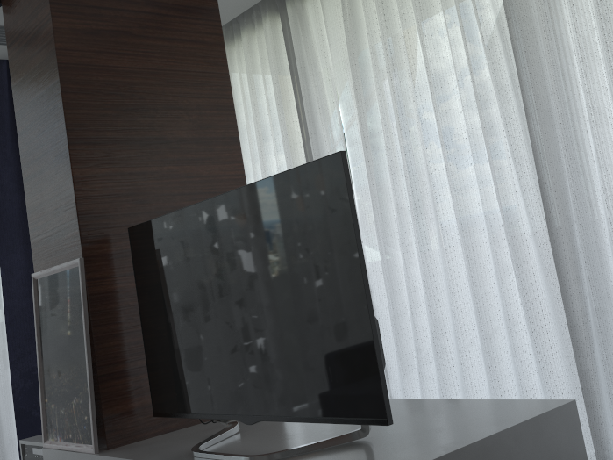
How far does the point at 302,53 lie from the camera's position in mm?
4142

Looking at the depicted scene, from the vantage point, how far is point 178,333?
271 centimetres

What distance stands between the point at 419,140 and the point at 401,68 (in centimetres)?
36

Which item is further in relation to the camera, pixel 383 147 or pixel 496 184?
pixel 383 147

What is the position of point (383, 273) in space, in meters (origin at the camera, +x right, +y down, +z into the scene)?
(0.37, 0.21, 3.76)

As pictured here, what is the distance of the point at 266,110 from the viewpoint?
14.7 feet

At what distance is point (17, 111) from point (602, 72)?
2.40 meters

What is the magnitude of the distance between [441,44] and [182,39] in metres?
1.16

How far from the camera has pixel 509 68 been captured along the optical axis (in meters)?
3.16

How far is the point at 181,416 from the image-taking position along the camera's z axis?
8.97 feet

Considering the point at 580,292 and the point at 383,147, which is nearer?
the point at 580,292

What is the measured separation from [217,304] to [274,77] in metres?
2.11

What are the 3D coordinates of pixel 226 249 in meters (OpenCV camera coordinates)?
(-0.25, 0.06, 2.45)

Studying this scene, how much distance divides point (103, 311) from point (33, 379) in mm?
1717

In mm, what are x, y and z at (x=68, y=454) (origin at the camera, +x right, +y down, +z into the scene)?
(-895, 842, 3000)

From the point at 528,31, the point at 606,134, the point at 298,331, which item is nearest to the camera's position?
the point at 298,331

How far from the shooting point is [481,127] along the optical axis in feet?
10.9

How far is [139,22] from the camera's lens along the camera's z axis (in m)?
3.23

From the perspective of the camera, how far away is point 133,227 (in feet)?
9.55

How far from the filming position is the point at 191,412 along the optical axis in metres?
2.68

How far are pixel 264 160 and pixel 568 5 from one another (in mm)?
2052

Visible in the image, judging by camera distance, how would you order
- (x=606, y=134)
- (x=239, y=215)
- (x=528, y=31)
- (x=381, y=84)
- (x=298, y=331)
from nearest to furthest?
1. (x=298, y=331)
2. (x=239, y=215)
3. (x=606, y=134)
4. (x=528, y=31)
5. (x=381, y=84)

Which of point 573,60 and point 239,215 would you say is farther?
point 573,60
